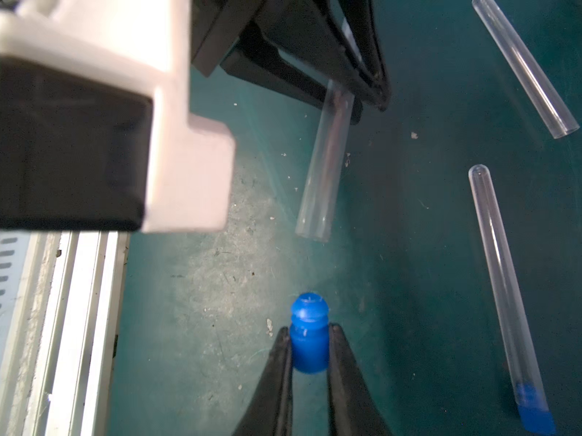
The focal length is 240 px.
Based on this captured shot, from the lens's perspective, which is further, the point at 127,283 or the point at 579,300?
the point at 127,283

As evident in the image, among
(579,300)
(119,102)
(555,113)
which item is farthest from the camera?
(555,113)

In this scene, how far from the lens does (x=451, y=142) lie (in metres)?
0.199

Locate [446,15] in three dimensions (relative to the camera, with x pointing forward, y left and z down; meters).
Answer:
(0.227, -0.157, -0.190)

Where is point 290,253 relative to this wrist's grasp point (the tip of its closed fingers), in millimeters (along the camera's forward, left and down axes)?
(104, 5, -19)

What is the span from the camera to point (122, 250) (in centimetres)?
22.8

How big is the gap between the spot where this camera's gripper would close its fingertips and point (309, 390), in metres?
0.106

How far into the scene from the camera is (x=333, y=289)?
190 millimetres

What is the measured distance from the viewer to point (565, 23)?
205 millimetres

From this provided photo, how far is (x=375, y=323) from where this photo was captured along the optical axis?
18.0 centimetres

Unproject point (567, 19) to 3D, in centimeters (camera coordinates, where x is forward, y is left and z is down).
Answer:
(20.5, -26.1, -17.4)

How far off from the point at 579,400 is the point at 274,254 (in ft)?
0.719

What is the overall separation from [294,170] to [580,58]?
0.893 ft

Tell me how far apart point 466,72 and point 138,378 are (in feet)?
1.207

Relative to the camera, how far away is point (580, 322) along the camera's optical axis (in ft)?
0.523

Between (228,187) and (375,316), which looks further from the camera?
(375,316)

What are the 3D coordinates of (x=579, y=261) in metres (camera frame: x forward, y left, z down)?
(0.166, -0.208, 0.030)

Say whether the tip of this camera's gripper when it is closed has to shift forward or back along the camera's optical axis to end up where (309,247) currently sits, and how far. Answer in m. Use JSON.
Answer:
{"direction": "forward", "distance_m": 0.102}

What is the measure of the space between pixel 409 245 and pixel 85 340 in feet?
0.886

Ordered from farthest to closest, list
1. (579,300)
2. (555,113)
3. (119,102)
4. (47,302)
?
(47,302) → (555,113) → (579,300) → (119,102)

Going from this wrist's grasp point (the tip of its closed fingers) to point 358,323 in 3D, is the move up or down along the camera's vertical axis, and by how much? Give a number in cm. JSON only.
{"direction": "down", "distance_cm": 2.7}

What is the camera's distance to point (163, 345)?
0.203 m

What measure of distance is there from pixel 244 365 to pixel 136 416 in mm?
86

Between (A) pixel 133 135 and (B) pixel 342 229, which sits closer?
(A) pixel 133 135

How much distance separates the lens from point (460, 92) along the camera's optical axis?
20.7cm

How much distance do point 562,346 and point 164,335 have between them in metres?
0.285

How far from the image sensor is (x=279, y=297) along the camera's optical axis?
196mm
